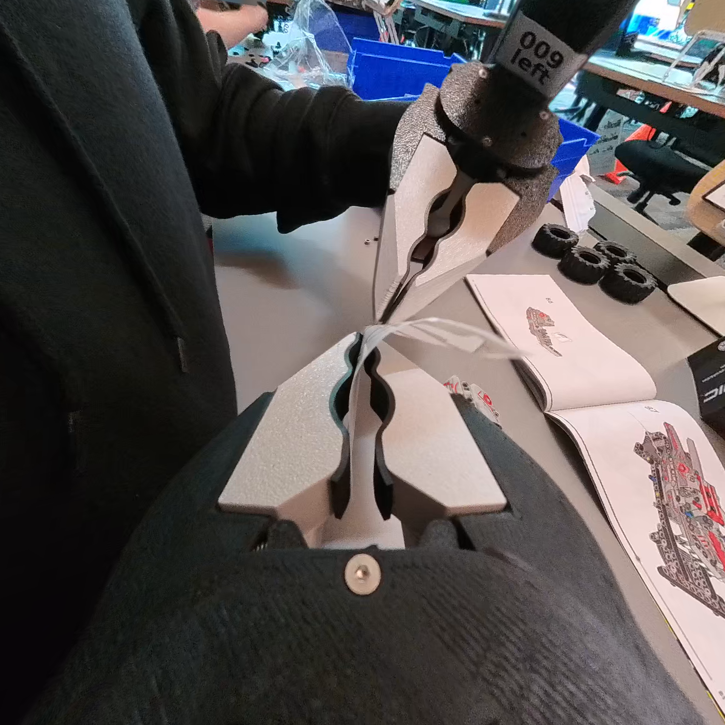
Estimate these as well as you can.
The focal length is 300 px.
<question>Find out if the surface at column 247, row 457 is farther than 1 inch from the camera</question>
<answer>Yes</answer>
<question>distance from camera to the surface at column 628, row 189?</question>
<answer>102.0 inches</answer>
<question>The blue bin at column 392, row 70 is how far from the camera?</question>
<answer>27.1 inches</answer>
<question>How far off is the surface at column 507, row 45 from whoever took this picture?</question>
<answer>6.2 inches</answer>
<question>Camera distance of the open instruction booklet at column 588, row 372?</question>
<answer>11.7 inches</answer>
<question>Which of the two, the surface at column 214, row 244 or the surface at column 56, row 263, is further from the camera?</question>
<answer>The surface at column 214, row 244</answer>
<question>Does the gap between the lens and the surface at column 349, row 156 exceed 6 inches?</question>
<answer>Yes</answer>
